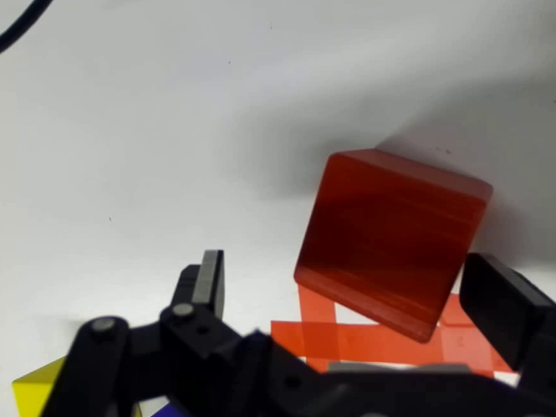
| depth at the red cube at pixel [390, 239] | 15.0 centimeters |
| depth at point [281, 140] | 20.9 centimeters |
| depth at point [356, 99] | 19.0 centimeters |
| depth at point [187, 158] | 23.7 centimeters |
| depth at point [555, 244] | 16.4 centimeters |
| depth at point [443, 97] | 17.5 centimeters |
